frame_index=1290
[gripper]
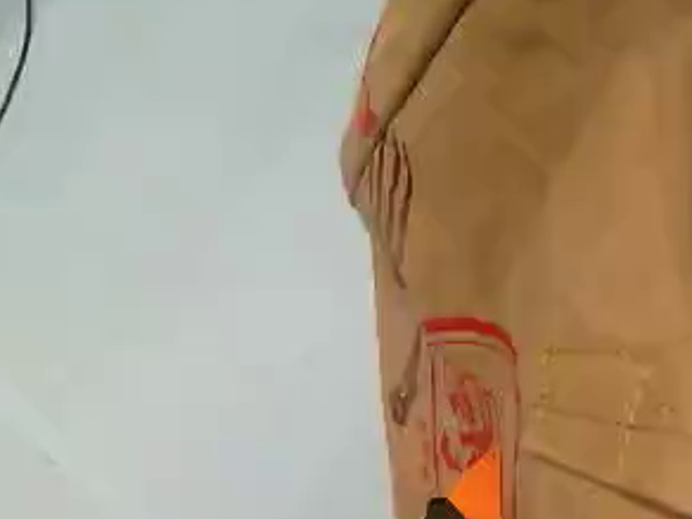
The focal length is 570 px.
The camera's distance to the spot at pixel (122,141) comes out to 5.3 feet.
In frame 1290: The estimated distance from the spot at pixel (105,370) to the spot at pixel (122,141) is 1.8 feet.
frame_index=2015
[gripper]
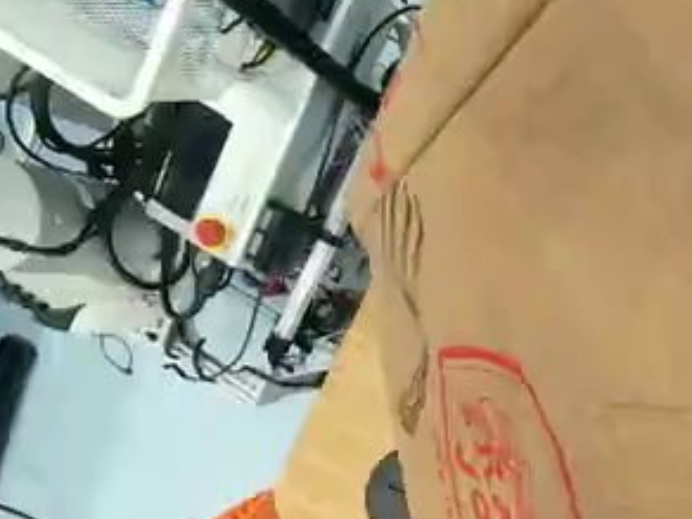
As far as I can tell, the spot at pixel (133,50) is 2.0 feet from the camera.
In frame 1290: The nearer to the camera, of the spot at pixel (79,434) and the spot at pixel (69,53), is the spot at pixel (79,434).
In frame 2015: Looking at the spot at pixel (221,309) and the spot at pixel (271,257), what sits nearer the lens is the spot at pixel (271,257).
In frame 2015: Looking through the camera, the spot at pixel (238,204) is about 2.3 feet away.
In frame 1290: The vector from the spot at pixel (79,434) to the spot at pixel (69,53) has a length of 3.1 feet.
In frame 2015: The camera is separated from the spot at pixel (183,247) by 2.7 feet.
